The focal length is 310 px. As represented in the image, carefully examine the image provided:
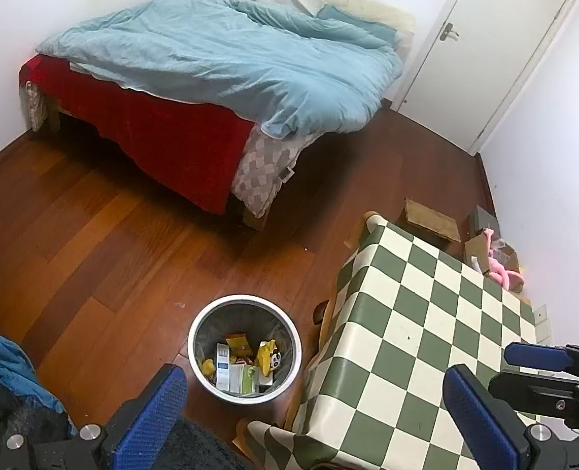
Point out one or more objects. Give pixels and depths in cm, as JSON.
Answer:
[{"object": "white door", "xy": [494, 38], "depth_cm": 180.4}, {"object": "small wooden stool", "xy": [430, 223], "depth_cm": 121.3}, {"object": "checkered table", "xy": [417, 332], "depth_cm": 55.9}, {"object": "round metal trash bin", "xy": [205, 320], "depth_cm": 66.3}, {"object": "blue duvet", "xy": [230, 59], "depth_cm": 82.3}]

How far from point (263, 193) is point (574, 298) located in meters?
1.239

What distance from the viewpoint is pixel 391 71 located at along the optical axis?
1852 millimetres

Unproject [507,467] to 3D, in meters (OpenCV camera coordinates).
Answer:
(0.058, 0.061, 0.050)

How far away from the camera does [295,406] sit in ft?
1.951

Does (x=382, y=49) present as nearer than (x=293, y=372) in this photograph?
No

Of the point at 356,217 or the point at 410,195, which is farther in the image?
the point at 410,195

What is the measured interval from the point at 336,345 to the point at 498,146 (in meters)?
2.494

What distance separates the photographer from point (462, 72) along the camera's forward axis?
6.978 feet

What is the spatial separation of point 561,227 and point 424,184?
36.69 inches

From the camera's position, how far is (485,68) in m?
2.002

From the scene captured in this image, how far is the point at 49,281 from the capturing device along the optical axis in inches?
33.30

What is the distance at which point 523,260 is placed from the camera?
4.159 ft

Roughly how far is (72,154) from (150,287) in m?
0.925

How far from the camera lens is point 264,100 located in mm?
809

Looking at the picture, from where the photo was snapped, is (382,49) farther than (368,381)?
Yes

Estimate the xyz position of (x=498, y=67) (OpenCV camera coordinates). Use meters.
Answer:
(1.710, -1.518, 1.945)

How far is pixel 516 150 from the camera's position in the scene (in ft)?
5.878
